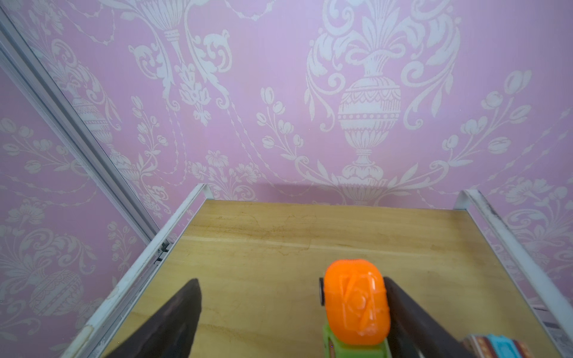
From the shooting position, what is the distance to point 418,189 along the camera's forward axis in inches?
12.92

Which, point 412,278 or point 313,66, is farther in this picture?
point 313,66

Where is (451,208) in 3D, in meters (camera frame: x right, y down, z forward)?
(0.272, 0.051, 0.332)

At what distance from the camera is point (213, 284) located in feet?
0.565

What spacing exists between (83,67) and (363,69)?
47.9cm

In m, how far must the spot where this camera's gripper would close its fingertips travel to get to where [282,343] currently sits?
0.067

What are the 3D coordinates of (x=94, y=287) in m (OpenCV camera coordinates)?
(-0.487, 0.265, 0.508)

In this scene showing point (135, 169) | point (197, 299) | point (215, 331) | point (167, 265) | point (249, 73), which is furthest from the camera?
point (135, 169)

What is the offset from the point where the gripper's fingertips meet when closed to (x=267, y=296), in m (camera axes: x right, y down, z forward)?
(-0.016, 0.039, 0.064)

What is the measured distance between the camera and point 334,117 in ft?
0.976

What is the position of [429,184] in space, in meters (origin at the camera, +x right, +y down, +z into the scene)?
(0.227, 0.013, 0.318)

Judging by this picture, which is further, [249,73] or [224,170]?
[224,170]

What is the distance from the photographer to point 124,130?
42.9cm

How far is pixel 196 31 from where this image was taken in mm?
280

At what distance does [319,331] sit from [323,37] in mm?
280

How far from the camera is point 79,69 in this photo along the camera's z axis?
1.201 feet

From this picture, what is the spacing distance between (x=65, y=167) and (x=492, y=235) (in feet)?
2.366

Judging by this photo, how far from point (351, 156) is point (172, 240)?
10.56 inches

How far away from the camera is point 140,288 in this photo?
168 millimetres

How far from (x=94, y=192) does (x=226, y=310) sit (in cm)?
55.2

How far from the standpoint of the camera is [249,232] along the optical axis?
0.687 ft

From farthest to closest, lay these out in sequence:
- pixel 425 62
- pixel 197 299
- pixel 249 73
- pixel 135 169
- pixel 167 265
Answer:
pixel 135 169, pixel 249 73, pixel 425 62, pixel 167 265, pixel 197 299

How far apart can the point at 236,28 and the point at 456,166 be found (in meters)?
0.356

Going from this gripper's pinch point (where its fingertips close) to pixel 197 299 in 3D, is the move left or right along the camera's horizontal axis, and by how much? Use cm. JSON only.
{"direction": "left", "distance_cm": 4.3}

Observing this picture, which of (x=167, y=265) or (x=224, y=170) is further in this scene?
(x=224, y=170)

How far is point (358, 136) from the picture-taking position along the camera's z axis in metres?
0.305

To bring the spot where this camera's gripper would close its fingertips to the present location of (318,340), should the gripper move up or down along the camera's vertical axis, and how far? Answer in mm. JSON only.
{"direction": "down", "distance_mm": 51}
